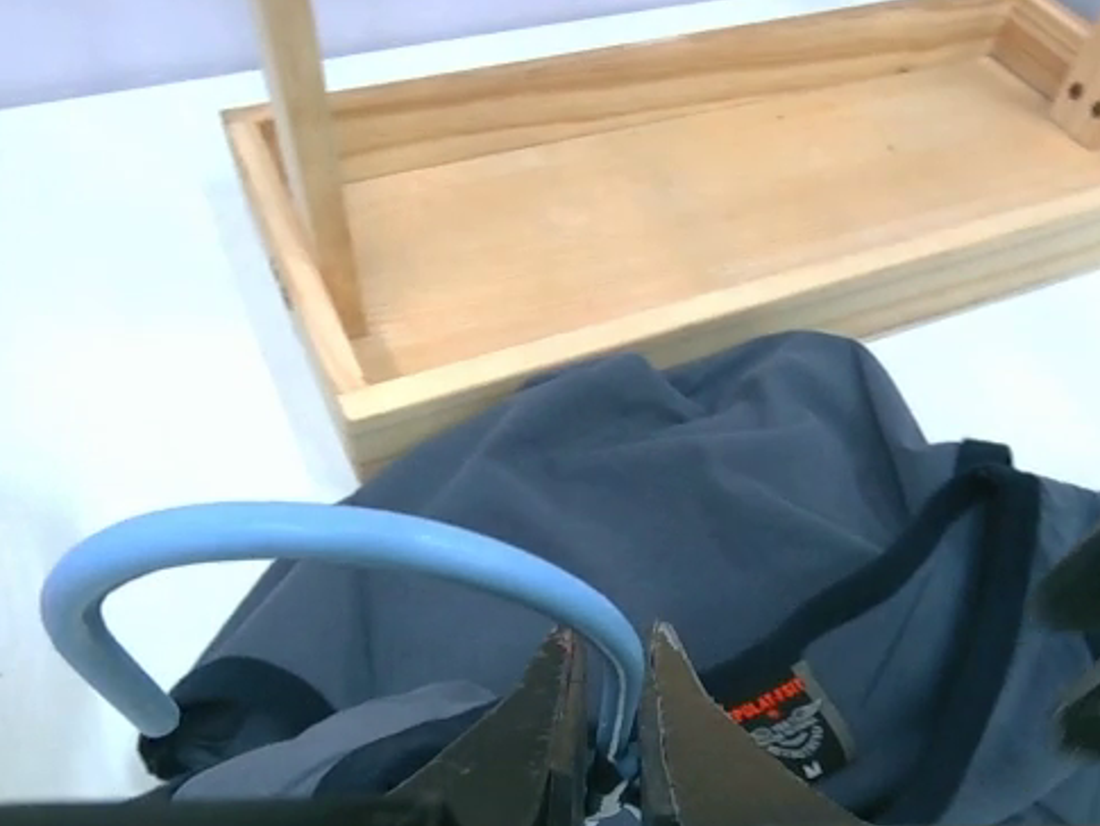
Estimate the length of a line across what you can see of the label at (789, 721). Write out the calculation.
Physical size ≈ 4.0 cm
Opposite edges: (759, 679), (828, 775)
Size in the image = √((828 − 759)² + (775 − 679)²) = 118 px
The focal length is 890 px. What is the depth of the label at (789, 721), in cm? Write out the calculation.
Depth = focal length × physical size / size in the image = 890 × 4.0 / 118 = 30.2 cm
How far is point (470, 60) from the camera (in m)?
0.611
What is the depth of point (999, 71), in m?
0.647
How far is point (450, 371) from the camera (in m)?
0.373
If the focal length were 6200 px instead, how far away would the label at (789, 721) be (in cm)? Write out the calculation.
Depth = focal length × physical size / size in the image = 6200 × 4.0 / 118 = 210.2 cm
